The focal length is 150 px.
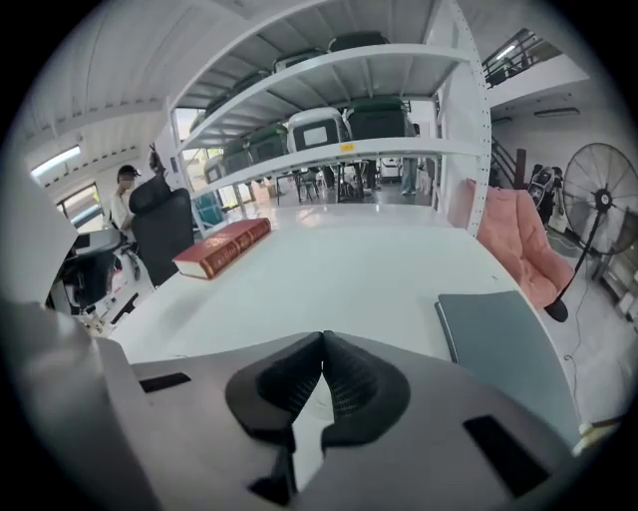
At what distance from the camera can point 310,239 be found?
0.401 meters

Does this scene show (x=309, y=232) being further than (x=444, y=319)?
Yes

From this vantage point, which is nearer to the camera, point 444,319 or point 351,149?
point 444,319

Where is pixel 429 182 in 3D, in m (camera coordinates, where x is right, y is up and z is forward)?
(2.507, 1.804, 2.876)

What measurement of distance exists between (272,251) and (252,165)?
89.8 cm

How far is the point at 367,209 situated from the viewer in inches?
45.05

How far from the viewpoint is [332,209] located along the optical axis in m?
1.260

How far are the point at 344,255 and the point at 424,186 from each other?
13.518 ft

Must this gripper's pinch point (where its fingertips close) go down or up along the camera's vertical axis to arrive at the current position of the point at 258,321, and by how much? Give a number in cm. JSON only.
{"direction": "down", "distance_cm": 3.5}

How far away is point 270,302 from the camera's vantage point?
0.224 m

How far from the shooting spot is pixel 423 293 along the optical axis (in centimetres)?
19.2

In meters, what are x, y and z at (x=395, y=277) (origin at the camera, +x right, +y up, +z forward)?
(0.119, -0.030, 0.230)

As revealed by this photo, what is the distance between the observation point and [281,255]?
0.349 meters

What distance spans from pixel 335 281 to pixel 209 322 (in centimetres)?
21.6

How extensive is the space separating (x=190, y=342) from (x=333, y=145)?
2.511 ft

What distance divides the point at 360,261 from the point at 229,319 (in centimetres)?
24.5

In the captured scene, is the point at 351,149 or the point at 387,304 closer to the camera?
the point at 387,304

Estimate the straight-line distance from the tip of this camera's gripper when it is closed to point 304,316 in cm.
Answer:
9.3

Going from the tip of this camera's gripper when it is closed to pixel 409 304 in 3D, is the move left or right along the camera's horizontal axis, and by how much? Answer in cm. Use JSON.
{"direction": "right", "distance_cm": 12.4}

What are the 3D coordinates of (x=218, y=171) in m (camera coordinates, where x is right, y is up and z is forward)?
(-0.869, 0.741, 1.020)

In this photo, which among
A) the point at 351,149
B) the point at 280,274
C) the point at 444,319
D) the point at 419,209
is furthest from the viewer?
the point at 419,209

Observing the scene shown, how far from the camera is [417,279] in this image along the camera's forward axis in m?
0.218

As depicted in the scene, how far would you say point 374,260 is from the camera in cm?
27.7

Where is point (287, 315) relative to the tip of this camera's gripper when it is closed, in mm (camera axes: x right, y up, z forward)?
(-41, -26, 93)

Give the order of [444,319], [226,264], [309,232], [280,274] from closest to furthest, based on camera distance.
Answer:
[444,319] → [280,274] → [226,264] → [309,232]

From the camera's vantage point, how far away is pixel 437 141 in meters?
0.409

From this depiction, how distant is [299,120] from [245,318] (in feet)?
3.112
